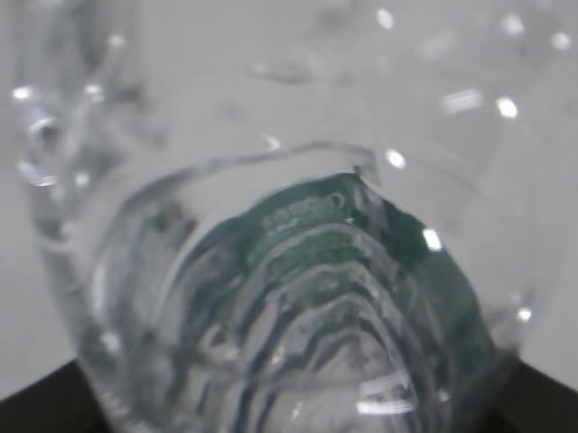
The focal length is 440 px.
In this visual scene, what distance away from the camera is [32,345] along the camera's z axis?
0.229 meters

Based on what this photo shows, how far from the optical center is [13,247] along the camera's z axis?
219 mm

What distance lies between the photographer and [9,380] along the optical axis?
0.716ft

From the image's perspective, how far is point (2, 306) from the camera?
0.214m

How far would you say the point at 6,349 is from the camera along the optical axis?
0.711 feet

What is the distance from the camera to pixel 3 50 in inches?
8.77

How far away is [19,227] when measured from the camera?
221 mm

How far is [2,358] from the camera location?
21.5 centimetres

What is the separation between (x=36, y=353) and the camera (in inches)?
9.06
